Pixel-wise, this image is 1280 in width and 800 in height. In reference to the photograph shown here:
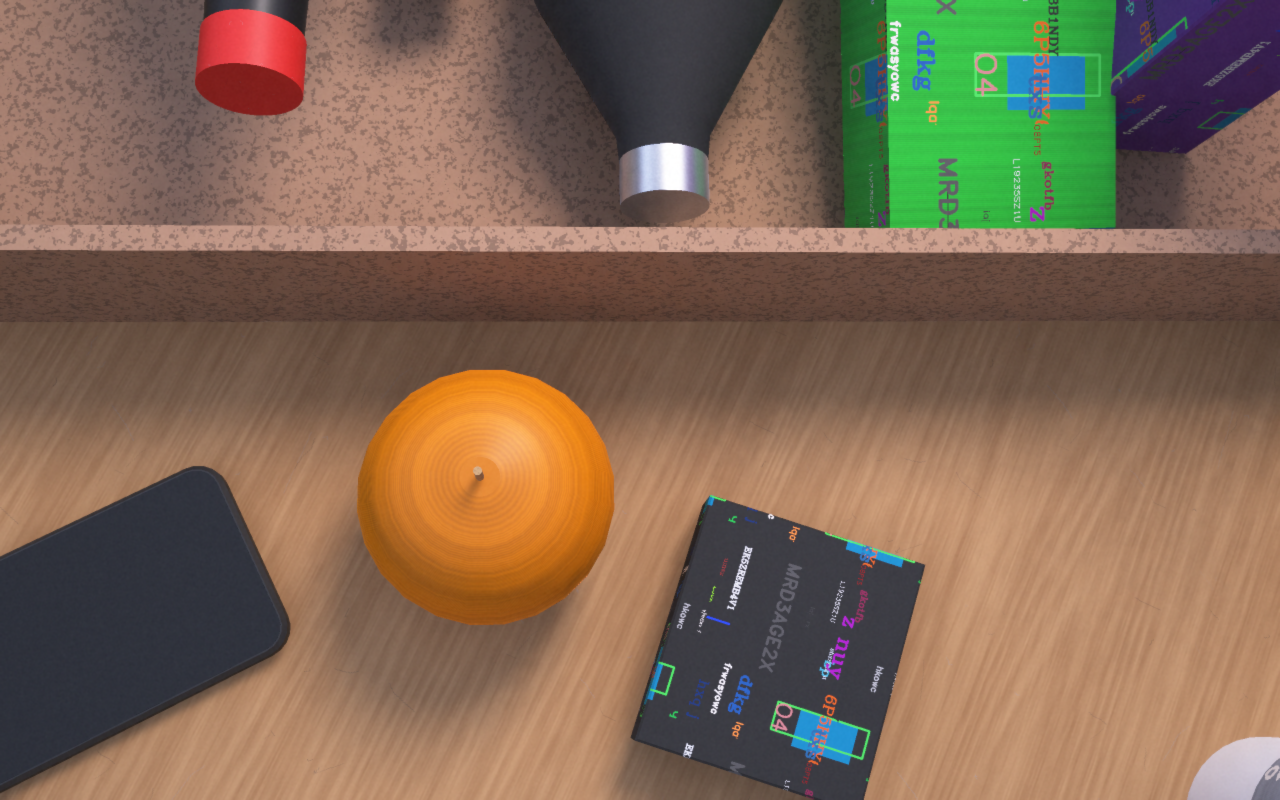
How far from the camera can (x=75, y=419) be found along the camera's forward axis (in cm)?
43.8

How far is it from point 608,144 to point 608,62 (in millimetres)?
61

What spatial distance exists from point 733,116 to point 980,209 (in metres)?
0.104

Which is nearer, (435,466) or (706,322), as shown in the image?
(435,466)

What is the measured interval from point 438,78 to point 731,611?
0.226 meters

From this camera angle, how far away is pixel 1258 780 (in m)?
0.396

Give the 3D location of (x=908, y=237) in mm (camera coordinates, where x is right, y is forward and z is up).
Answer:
(84, 392, 51)

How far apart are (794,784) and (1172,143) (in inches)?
10.87

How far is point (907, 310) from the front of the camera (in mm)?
451

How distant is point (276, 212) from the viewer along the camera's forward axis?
45.7 centimetres

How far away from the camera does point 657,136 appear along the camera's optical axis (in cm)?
40.8

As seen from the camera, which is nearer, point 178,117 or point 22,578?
point 22,578

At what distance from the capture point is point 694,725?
0.401 m

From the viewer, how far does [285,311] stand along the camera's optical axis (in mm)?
439

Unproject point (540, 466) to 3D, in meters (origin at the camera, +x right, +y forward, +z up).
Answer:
(-0.029, 0.371, -0.020)

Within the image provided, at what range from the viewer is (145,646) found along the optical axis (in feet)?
1.361

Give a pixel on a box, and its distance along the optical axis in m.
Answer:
(779, 653), 0.408 m

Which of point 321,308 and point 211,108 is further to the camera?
point 211,108
